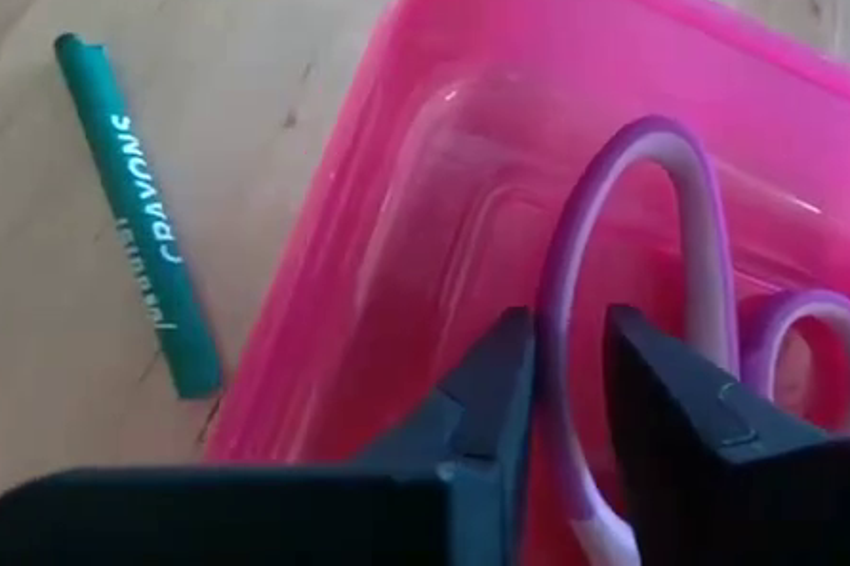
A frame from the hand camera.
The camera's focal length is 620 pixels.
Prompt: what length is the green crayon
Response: About 74 mm

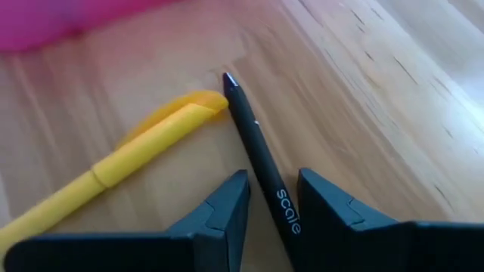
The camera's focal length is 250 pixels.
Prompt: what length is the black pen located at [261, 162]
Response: About 73 mm

